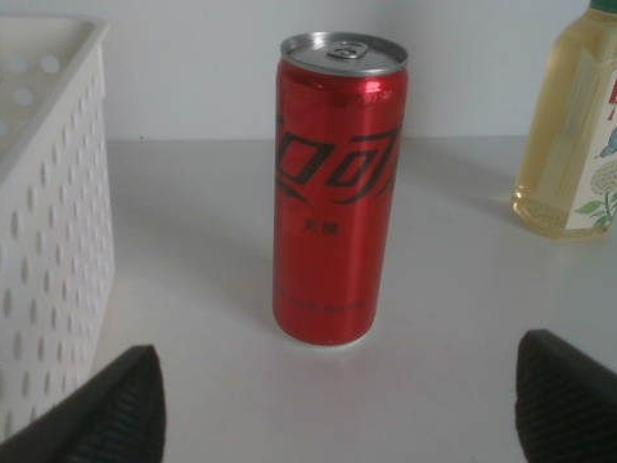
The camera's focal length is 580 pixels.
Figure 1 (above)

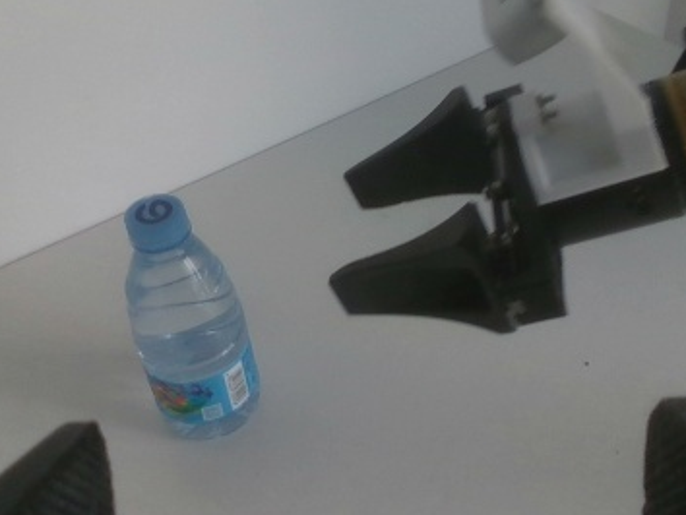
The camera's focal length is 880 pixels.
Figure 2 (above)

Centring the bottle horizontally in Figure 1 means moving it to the left.
